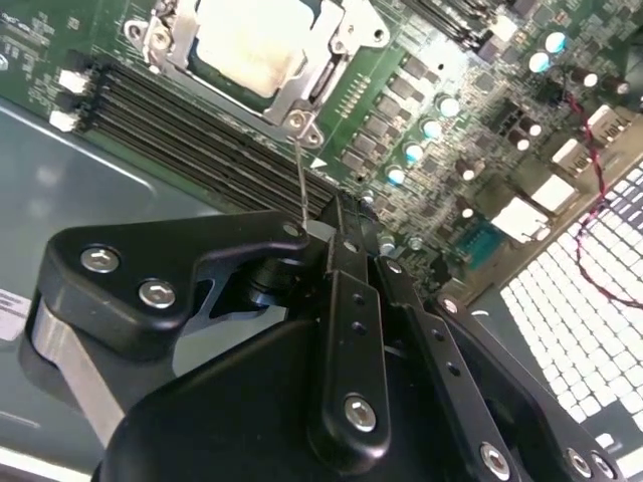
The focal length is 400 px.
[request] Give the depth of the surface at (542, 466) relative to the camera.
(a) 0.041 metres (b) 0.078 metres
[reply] b
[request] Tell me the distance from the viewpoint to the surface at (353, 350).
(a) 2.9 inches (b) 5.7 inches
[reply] a
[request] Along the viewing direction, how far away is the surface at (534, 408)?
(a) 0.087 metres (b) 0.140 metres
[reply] a
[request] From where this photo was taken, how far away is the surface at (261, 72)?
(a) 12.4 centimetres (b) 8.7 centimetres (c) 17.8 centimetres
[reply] c
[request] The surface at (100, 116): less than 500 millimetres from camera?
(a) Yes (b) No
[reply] a
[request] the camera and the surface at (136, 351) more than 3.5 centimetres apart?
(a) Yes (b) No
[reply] a
